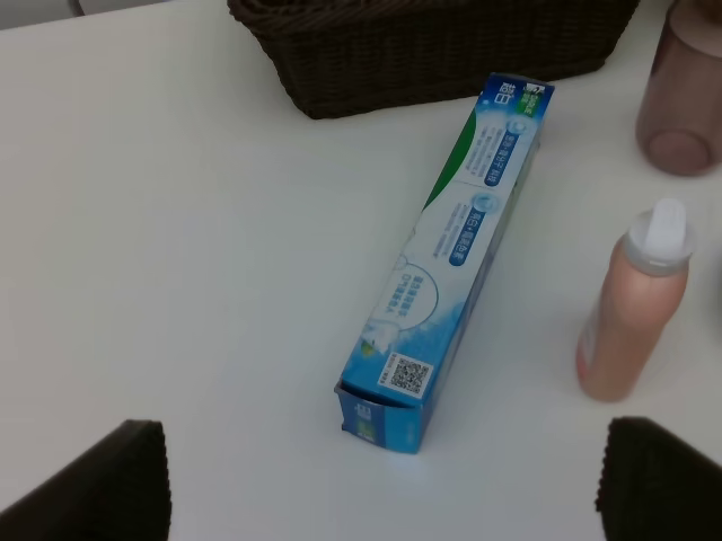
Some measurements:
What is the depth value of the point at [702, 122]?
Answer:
16 in.
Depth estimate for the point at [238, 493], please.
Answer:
14 in.
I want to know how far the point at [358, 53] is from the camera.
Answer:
18 in.
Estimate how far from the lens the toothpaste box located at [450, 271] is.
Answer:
14 in.
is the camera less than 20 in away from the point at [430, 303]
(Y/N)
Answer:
Y.
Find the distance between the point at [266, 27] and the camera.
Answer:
16 in.
